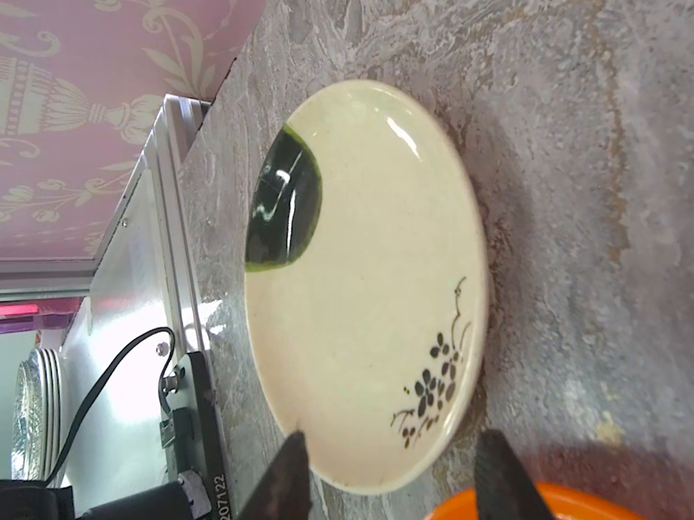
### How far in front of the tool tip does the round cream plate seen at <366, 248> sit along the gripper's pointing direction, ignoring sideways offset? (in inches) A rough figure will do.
4 inches.

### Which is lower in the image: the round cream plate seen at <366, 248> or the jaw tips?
In the image, the jaw tips appear lower than the round cream plate seen at <366, 248>.

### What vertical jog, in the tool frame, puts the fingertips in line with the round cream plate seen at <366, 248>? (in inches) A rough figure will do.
Down: 1 inch.

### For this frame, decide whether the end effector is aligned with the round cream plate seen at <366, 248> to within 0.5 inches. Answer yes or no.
No.

